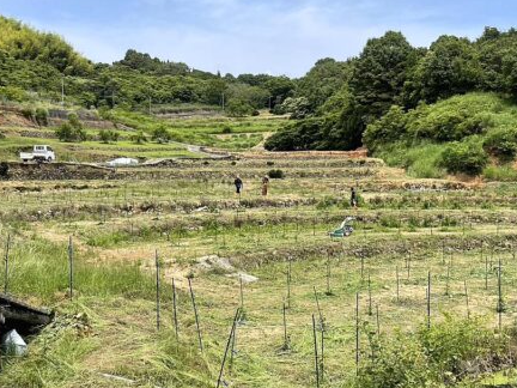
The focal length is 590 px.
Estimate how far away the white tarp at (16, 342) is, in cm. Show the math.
Endpoints: (14, 329), (14, 356)
Physical size ≈ 33.8 cm
Size in the image = 356 - 329 = 27 px
Depth = focal length × physical size / size in the image = 590 × 33.8 / 27 = 738.6 cm
